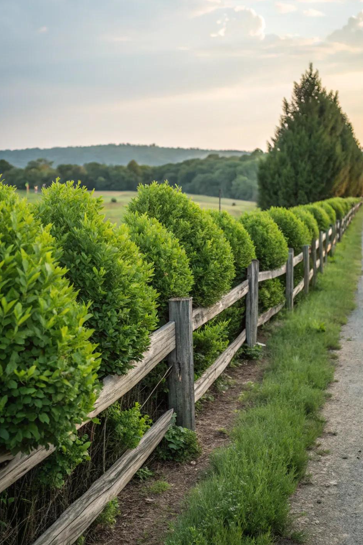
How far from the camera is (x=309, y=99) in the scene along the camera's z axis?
112 ft

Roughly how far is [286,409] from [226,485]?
1.61 metres

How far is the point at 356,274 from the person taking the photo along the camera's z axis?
15521 millimetres

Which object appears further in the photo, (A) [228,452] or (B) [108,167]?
(B) [108,167]

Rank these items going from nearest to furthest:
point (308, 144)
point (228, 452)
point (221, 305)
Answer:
1. point (228, 452)
2. point (221, 305)
3. point (308, 144)

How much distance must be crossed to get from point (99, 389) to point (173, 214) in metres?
3.06

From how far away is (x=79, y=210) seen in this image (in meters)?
3.65

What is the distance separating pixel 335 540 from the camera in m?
3.40

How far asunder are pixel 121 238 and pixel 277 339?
497cm

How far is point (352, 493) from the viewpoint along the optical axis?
4.00 metres

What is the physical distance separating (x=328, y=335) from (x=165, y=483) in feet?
16.0

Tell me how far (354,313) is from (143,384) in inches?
277

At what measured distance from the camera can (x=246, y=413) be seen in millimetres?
5258

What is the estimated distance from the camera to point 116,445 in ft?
12.4

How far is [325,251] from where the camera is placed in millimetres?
16220

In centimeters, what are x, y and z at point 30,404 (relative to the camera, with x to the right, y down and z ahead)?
(-67, 59, 231)

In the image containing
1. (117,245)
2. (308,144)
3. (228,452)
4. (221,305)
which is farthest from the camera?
(308,144)

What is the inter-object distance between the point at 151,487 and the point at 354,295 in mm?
9442

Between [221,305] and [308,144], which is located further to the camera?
[308,144]

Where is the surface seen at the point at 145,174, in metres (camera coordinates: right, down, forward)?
(-3.19, -8.65, 46.06)

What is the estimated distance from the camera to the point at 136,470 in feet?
13.1

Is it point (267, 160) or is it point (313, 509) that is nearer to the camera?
point (313, 509)

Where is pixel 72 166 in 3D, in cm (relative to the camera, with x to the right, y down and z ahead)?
(-889, -868, 4262)
